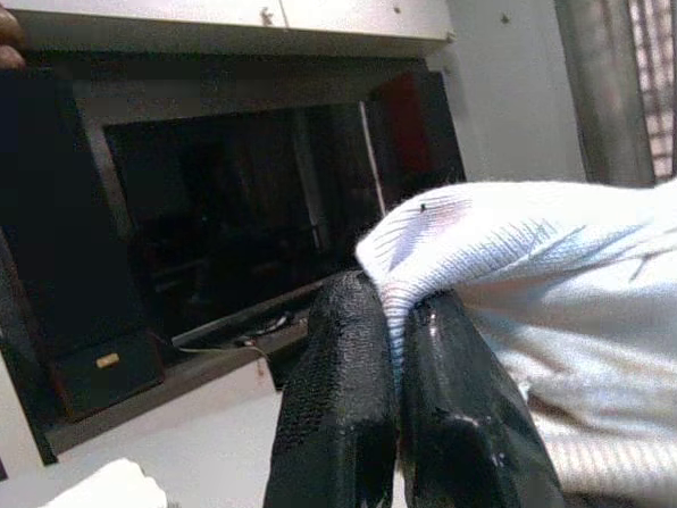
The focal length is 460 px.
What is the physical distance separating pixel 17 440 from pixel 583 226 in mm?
1204

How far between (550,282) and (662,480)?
0.04 meters

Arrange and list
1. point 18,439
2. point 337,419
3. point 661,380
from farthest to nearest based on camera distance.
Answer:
point 18,439 > point 661,380 > point 337,419

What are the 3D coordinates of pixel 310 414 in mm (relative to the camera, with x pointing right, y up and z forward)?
(-4, -21, 61)

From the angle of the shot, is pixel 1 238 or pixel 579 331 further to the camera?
pixel 1 238

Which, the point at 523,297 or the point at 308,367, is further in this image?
the point at 523,297

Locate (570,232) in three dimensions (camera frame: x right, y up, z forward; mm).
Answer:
(45, 4, 89)

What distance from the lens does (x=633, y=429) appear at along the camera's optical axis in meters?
0.08

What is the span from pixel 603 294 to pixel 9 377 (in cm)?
118.5

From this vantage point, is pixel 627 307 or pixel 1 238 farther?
pixel 1 238

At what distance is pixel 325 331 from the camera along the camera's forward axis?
0.07m

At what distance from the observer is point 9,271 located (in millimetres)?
1043

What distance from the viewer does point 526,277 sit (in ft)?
0.30

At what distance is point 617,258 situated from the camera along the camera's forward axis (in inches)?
3.62

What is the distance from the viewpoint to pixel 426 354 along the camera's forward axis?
2.61 inches

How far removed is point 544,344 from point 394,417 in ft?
0.17

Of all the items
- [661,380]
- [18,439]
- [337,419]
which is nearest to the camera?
[337,419]

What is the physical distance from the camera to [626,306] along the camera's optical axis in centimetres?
9.0

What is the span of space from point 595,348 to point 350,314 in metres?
0.06

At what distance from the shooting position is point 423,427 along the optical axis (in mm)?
60

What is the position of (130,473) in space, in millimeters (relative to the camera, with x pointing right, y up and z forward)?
(-233, -244, 513)

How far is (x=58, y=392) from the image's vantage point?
41.88 inches
